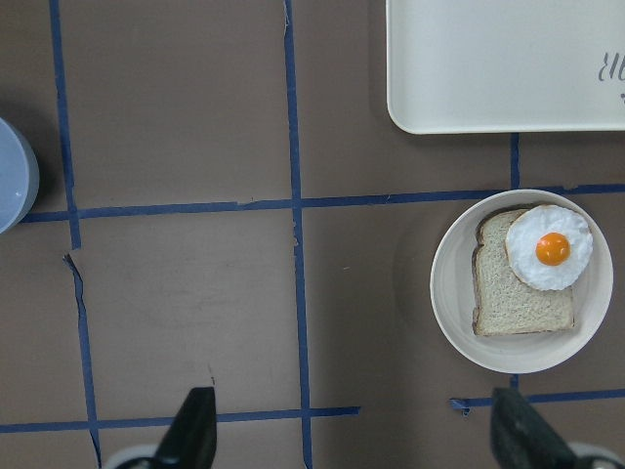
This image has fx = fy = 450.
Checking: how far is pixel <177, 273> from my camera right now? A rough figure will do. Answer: 0.50 metres
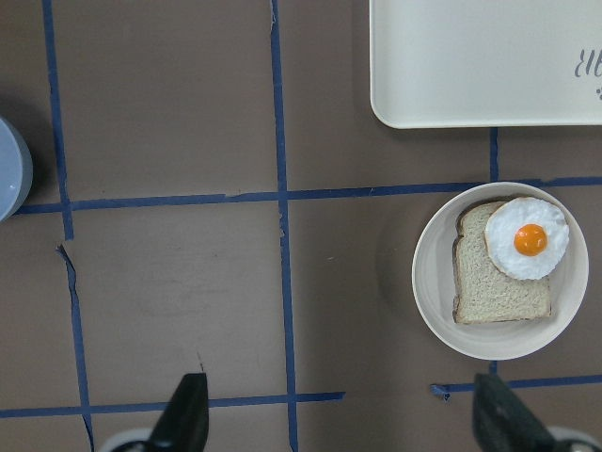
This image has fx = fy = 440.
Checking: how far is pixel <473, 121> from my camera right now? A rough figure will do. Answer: 0.48 metres
